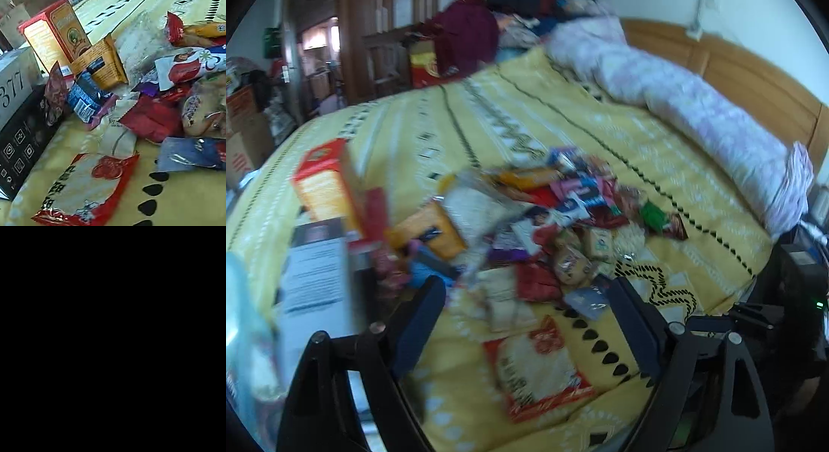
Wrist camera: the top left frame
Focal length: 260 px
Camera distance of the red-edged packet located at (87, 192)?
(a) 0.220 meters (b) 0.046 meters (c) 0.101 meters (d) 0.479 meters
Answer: a
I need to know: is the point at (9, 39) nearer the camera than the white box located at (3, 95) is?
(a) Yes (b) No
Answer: b
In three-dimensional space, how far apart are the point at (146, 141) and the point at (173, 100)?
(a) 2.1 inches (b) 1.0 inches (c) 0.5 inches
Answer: a
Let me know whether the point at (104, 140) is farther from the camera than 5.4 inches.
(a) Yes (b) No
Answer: a
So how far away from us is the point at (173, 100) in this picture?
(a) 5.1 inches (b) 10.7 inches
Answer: b
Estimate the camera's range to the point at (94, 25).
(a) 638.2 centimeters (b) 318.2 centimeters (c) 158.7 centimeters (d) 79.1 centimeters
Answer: d
